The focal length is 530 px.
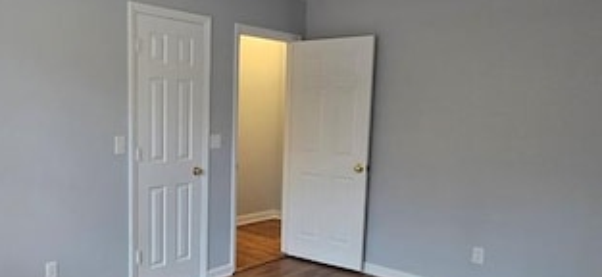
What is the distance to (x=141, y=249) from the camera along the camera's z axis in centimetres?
356

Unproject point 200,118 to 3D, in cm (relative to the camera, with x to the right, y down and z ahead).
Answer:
(-76, -15, 394)

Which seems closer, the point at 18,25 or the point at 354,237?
the point at 18,25

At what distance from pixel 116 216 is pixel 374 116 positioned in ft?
7.24

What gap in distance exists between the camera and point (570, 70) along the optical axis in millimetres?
3630

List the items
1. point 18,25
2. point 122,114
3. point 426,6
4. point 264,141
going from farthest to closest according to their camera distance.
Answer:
point 264,141
point 426,6
point 122,114
point 18,25

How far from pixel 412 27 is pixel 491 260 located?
1.81m

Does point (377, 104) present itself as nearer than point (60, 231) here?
No

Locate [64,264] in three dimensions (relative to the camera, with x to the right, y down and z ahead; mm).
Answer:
(-1468, 776, 3071)

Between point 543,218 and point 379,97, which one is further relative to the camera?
point 379,97

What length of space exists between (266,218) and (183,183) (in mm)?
2987

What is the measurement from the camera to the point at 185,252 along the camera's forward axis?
3907 mm

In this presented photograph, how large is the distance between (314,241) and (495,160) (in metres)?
1.67

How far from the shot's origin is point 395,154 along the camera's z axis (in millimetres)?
4367

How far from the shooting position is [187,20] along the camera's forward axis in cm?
375

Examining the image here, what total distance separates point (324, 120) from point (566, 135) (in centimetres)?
178

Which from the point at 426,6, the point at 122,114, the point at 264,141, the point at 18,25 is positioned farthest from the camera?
the point at 264,141

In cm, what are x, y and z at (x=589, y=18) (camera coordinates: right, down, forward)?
(172, -71, 357)

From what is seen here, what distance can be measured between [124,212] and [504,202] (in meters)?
2.63

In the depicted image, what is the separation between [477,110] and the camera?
398cm

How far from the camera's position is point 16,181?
2.80 m

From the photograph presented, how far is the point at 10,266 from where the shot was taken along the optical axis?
2794mm

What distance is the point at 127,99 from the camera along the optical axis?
336 centimetres
